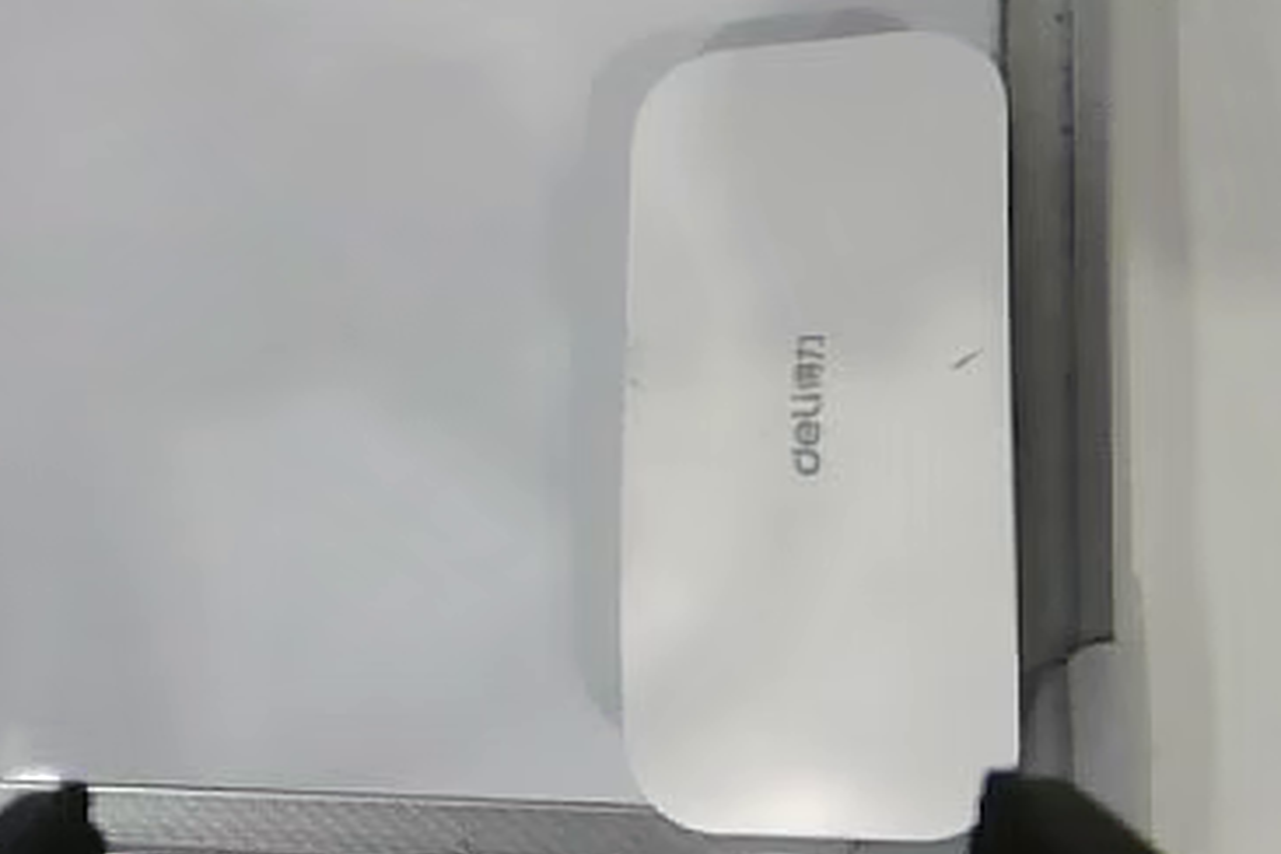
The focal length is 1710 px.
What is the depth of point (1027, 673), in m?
0.281
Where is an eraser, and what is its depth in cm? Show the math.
Position in the image: (817, 435)
Edge pixels: (813, 36), (813, 838)
Apparent size = 838 - 36 = 802 px
Physical size ~ 13.3 cm
Depth = focal length * physical size / apparent size = 1710 * 13.3 / 802 = 28.4 cm
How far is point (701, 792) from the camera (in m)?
0.270
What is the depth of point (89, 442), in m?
0.341
